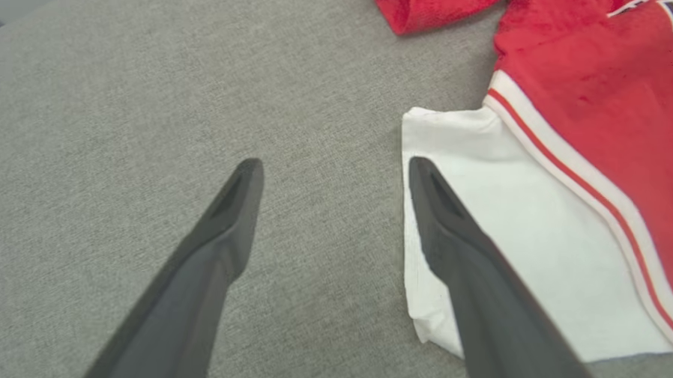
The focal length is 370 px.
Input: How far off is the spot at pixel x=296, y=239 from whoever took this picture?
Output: around 19.6 centimetres
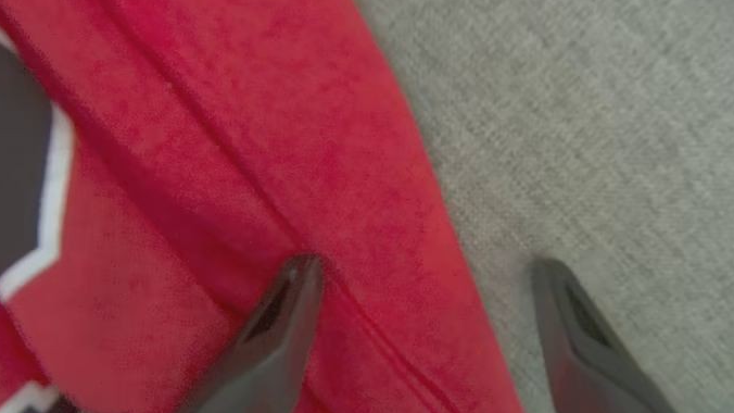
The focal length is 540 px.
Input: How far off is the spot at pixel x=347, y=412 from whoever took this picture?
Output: around 10.0 centimetres
